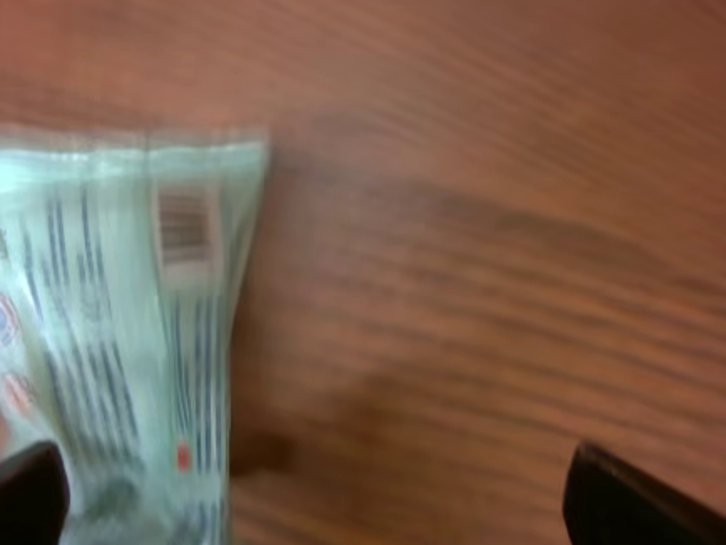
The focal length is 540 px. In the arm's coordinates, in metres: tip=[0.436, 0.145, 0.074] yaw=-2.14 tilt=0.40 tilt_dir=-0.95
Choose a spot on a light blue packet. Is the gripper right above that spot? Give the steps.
Light blue packet: pixel (96, 223)
Going straight down, the gripper lands at: (275, 368)
Gap right in the picture: about -0.050 m
Gap up in the picture: about 0.044 m
Picture right, in the arm's axes = (cos(yaw), sin(yaw)) = (cos(-2.14), sin(-2.14)) = (-0.539, -0.842)
Picture up, in the arm's axes = (-sin(yaw), cos(yaw)) = (0.842, -0.539)
Move = gap right * picture right + gap up * picture up = -0.050 * (-0.539, -0.842) + 0.044 * (0.842, -0.539) = (0.064, 0.018) m
Target = tip + move = (0.436, 0.145) + (0.064, 0.018) = (0.500, 0.163) m
Length of the move = sqrt(0.064^2 + 0.018^2) = 0.066 m
Lined up (within 0.02 m)? 0.066 >= 0.02, so no
